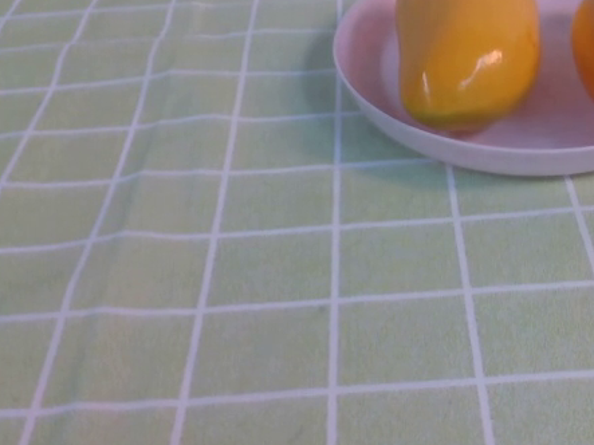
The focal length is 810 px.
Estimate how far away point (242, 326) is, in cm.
28.9
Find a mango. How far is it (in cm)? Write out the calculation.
Position in the image: (467, 20)
Edge pixels: (399, 39), (540, 31)
Size in pixels = √((540 − 399)² + (39 − 31)²) = 141 px
Actual size ≈ 6.0 cm
Distance from the camera = focal length × actual size ÷ size in pixels = 810 × 6.0 ÷ 141 = 34.5 cm
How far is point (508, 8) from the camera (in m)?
0.34
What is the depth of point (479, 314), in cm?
28.6
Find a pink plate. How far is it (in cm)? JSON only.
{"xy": [559, 134], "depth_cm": 36.0}
